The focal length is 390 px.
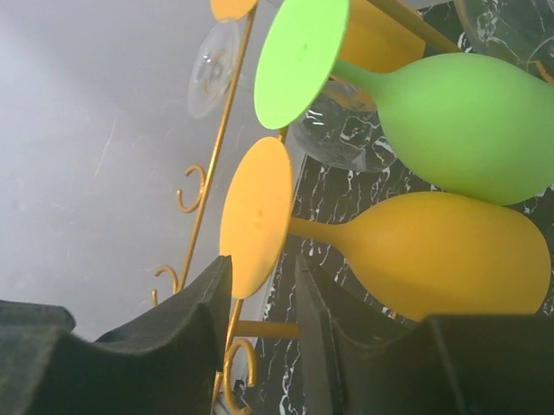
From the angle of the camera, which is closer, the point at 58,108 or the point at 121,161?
the point at 58,108

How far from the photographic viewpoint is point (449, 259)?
0.636ft

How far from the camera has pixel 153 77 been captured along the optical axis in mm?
594

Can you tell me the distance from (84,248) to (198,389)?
57.3cm

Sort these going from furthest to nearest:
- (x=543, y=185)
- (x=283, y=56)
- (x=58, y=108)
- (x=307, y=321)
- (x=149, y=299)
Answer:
(x=149, y=299), (x=58, y=108), (x=543, y=185), (x=283, y=56), (x=307, y=321)

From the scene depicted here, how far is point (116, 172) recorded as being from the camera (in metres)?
0.59

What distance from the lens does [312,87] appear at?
15.9 centimetres

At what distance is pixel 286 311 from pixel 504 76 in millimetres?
539

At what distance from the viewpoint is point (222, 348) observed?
0.12 m

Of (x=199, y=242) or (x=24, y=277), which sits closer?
(x=24, y=277)

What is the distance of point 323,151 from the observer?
0.33 m

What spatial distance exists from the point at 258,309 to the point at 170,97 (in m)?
0.41

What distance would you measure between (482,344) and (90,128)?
0.61m

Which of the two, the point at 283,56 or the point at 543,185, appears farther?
the point at 543,185

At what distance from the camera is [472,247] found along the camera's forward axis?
196mm

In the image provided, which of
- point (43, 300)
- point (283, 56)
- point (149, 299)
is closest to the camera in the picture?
point (283, 56)

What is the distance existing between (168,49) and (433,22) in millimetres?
388

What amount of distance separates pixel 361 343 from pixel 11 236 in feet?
1.98

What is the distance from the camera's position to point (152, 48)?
0.58 m

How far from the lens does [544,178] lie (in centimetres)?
21.9

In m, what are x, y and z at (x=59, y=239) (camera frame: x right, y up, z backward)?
(-0.321, -0.048, -0.566)

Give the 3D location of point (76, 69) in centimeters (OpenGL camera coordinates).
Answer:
(-27.9, 19.1, -53.5)

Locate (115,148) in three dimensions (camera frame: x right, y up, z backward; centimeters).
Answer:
(-24.4, 8.8, -58.4)
